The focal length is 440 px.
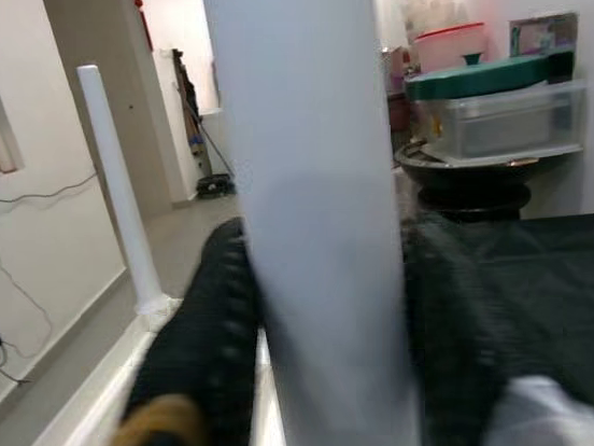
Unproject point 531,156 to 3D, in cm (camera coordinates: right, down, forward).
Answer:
(51.4, -14.6, 96.6)

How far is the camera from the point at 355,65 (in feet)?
0.227

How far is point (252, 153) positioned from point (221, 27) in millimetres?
21

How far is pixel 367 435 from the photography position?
8.4 centimetres

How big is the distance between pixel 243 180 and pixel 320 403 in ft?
0.144

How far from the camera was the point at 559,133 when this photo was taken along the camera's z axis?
0.967m

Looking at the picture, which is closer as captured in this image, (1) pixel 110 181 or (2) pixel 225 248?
(2) pixel 225 248

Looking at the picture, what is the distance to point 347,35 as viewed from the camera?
68 mm

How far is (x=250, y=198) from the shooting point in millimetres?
76

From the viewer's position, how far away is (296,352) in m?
0.081

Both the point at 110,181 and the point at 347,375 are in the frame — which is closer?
the point at 347,375

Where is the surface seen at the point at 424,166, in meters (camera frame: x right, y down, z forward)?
(0.309, -0.137, 1.063)

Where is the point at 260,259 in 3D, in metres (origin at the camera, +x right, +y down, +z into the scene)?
(-0.006, 0.006, 0.078)

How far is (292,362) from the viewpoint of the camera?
0.083 meters

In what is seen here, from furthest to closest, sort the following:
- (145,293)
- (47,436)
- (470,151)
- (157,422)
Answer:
(470,151), (145,293), (47,436), (157,422)

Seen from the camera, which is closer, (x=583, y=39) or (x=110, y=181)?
(x=110, y=181)

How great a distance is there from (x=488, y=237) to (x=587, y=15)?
0.490 m

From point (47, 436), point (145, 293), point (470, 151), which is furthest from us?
point (470, 151)

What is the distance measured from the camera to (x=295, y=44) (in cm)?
6.6

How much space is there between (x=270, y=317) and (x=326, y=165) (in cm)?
3.0

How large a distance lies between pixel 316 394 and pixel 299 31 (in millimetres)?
63

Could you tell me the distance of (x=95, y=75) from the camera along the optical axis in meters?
0.578
